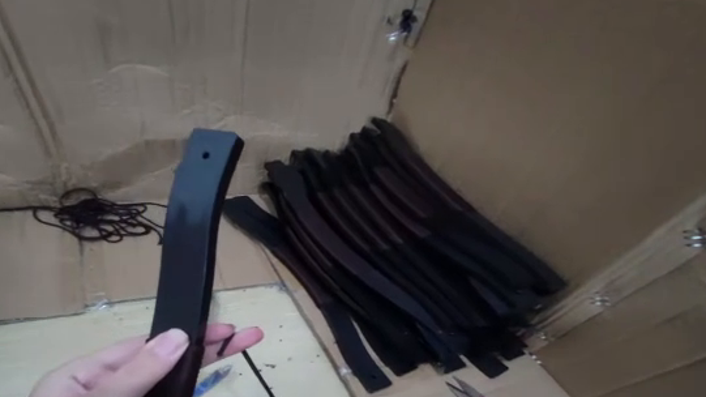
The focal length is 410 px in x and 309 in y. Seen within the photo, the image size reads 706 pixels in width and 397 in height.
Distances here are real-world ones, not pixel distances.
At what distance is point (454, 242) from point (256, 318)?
23.4cm

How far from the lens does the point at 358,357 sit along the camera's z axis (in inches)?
14.57

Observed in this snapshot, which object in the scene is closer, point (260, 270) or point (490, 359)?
point (490, 359)

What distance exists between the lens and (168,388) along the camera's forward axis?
0.501 ft

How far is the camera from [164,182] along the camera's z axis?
0.567 meters

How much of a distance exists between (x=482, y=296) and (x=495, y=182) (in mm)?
184

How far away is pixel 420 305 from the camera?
39.1cm

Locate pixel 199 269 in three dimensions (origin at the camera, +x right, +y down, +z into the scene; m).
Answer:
(-0.071, 0.041, 0.180)

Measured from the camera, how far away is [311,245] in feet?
1.524

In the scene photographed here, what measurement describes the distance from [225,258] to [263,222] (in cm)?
9.5

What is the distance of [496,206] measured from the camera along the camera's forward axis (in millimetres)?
492

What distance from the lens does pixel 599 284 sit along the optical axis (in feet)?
1.210

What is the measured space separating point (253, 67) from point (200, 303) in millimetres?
442

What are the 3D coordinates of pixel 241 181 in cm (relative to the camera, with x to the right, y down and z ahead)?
(-16.5, -3.1, 63.2)

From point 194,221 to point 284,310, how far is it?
0.930 ft

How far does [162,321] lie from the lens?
17.0cm

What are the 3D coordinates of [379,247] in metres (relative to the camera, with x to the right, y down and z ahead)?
(0.028, 0.069, 0.440)

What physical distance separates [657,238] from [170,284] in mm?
338

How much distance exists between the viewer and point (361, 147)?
2.053 ft
